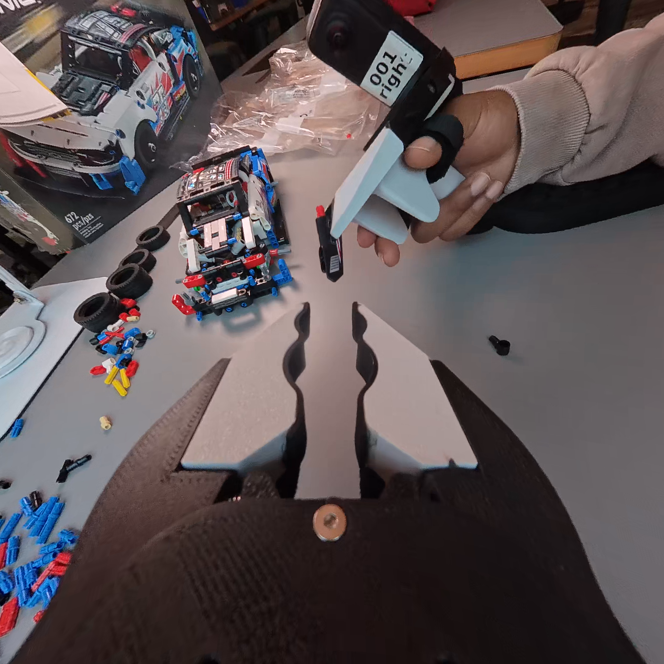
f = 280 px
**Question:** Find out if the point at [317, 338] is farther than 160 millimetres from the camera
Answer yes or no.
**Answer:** Yes.

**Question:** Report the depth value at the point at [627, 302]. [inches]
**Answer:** Its depth is about 7.6 inches.

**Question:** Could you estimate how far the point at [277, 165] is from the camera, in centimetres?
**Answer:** Close to 45.7 centimetres.

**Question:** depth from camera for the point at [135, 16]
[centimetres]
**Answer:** I'd say 40.8 centimetres.

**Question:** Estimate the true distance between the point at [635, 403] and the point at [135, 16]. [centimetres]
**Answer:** Close to 72.5 centimetres.

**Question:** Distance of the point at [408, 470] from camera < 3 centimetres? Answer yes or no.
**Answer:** No.

